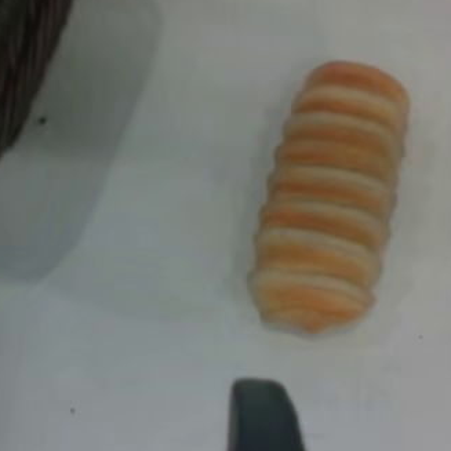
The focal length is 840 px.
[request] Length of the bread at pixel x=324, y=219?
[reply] 14.6 centimeters
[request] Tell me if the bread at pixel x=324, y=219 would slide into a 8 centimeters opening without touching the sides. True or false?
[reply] True
